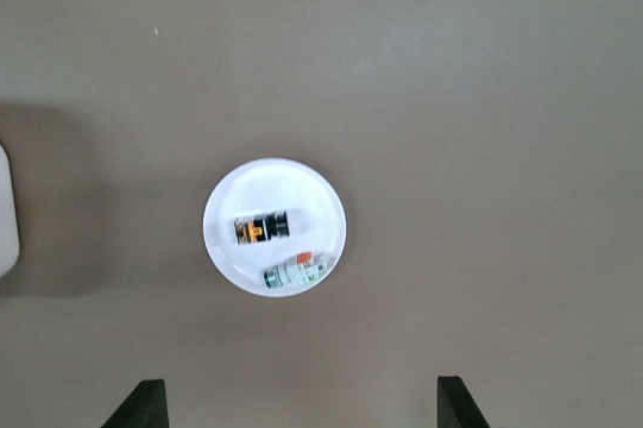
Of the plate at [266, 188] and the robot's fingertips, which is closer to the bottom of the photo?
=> the robot's fingertips
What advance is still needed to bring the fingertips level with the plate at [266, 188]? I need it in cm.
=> about 44 cm
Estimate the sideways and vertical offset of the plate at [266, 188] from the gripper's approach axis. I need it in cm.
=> 7 cm to the left, 5 cm up
